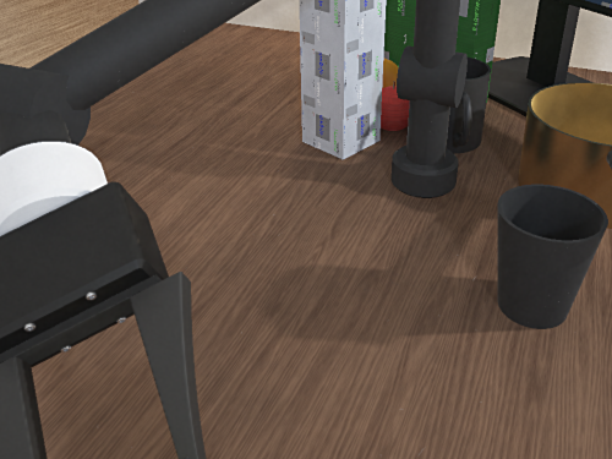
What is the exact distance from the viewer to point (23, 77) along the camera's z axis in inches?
16.83

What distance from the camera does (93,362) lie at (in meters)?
0.521

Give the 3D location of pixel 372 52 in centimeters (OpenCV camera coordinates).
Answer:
(7.9, -20.9, 74.1)

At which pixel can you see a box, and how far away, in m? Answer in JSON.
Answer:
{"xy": [342, 61], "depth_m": 0.715}

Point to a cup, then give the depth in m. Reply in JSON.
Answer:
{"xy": [545, 263], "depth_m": 0.488}

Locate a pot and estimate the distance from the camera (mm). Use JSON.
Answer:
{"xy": [595, 160], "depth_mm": 616}

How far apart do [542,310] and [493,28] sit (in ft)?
1.568

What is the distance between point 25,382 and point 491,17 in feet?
2.378

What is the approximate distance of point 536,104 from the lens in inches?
28.34

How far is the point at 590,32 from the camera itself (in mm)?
1120

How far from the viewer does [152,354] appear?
0.332 m

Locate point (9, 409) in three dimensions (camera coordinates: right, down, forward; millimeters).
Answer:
(-146, 88, 336)

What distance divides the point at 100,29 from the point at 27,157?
0.123 m

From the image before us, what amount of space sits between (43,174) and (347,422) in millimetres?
262

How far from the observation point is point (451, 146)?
78.7 centimetres

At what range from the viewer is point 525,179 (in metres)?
0.703

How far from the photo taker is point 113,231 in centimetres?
35.5
